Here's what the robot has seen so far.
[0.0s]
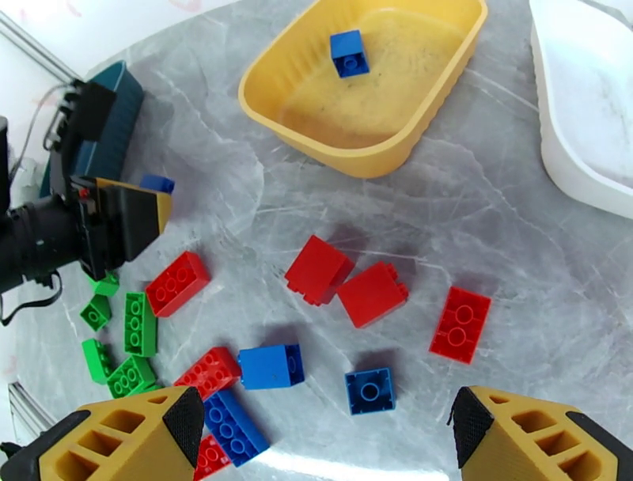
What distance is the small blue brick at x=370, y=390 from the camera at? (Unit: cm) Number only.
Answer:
22
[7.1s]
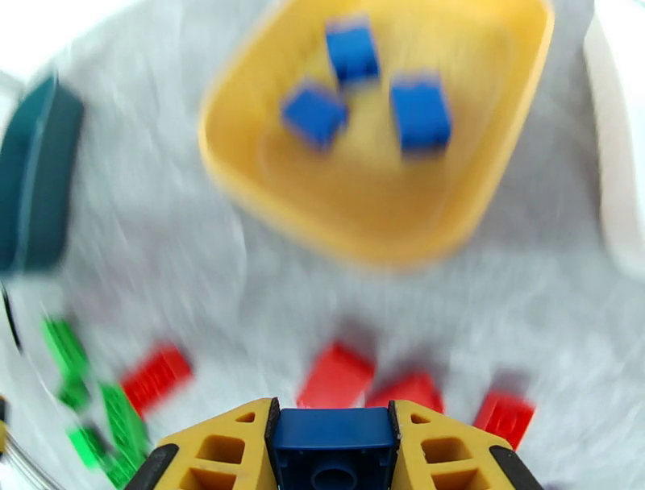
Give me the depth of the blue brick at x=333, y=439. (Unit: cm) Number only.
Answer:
7
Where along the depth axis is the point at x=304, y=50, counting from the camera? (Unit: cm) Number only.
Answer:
22
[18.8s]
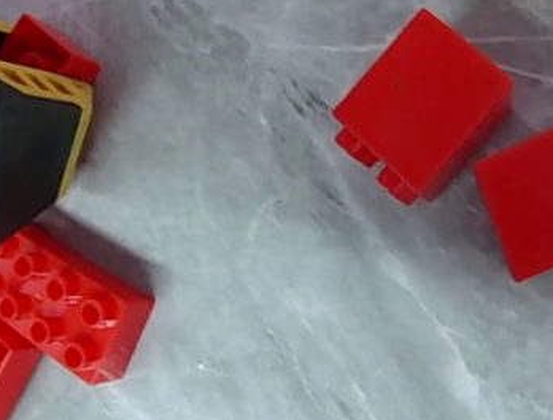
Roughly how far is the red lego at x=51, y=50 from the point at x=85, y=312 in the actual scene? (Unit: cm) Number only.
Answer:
9
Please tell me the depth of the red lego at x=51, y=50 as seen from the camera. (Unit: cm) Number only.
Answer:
22
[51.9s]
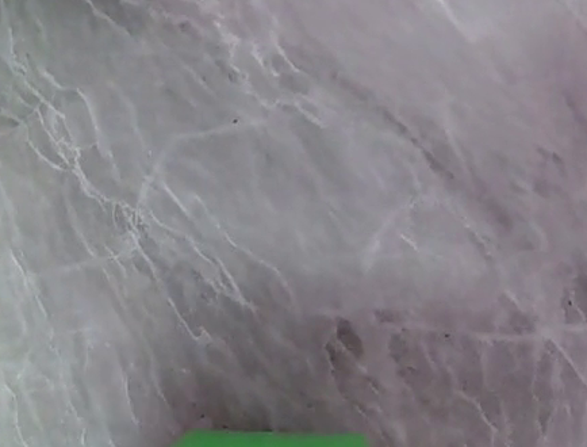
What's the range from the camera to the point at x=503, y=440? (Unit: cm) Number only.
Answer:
10
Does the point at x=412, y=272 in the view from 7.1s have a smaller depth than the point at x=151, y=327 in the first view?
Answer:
Yes
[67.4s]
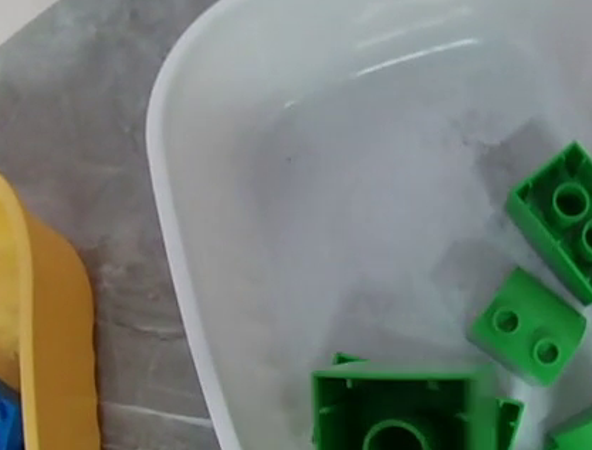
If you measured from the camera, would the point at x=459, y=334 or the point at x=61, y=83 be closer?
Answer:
point at x=459, y=334
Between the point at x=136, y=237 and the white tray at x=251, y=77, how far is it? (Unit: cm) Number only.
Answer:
8
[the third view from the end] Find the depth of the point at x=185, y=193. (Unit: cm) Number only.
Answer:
22
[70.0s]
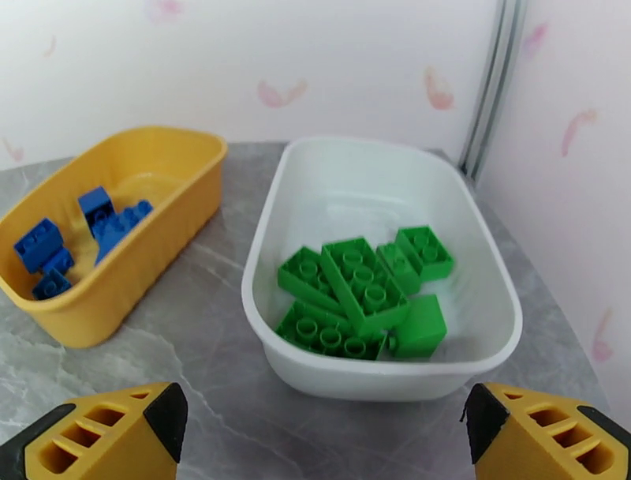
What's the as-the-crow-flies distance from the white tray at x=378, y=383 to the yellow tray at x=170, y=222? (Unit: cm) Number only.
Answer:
18
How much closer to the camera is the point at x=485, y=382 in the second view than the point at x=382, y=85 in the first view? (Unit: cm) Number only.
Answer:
10
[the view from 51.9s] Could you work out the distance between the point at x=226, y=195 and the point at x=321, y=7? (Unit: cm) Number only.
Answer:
5
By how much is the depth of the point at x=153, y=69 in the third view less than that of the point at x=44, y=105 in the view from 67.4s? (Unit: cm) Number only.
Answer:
5
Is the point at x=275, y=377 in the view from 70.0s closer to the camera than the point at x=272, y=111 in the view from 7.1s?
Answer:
Yes
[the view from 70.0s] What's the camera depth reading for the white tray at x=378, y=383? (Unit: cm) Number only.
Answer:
15
